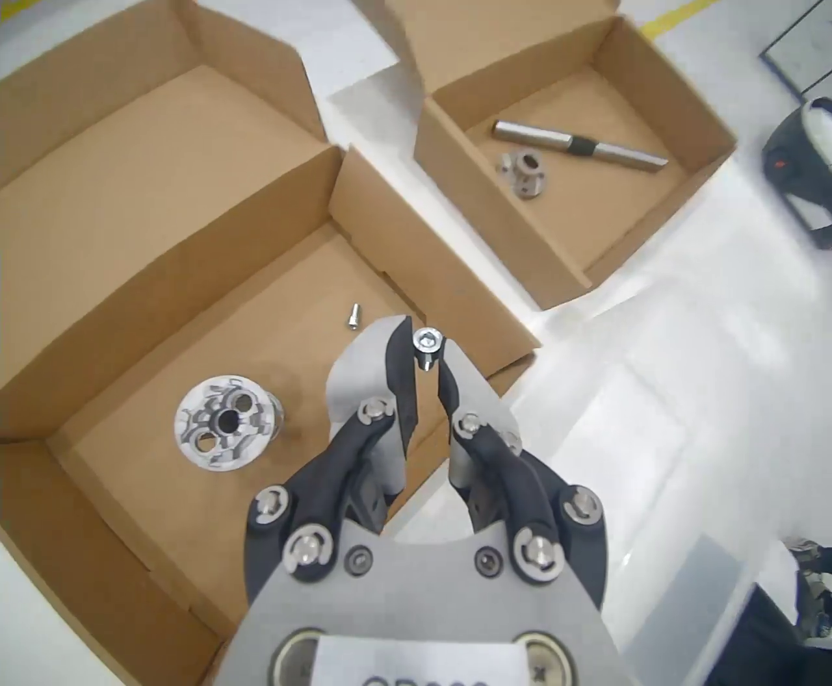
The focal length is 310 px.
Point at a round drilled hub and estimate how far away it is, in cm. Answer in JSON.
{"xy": [224, 422], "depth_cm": 19.8}
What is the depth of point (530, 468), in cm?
7.6
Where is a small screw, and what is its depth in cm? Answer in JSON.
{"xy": [428, 343], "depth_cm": 13.3}
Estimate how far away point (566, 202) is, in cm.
34.0
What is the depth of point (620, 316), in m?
0.331
